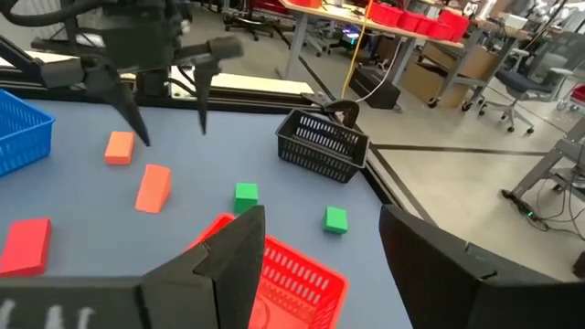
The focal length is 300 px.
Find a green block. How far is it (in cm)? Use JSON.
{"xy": [247, 188], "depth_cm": 39.9}
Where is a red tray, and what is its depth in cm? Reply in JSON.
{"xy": [302, 292], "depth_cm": 32.1}
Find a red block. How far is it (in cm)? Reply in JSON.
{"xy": [25, 254], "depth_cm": 27.5}
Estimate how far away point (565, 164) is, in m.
2.15
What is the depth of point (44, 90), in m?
0.47
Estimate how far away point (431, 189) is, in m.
2.04
